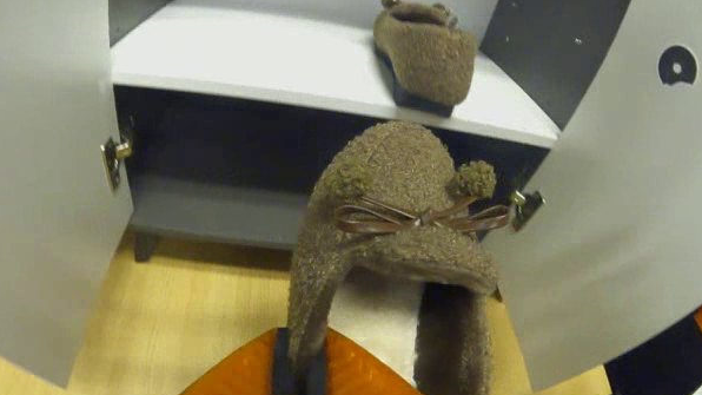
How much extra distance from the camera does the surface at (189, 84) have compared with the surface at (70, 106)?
Approximately 6.7 cm.
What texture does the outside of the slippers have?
fuzzy and nubby
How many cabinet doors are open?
two
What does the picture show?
A gripper with orange fingers holds a fuzzy brown slipper with a bow in front of an open cabinet, where a matching slipper sits on a white shelf.
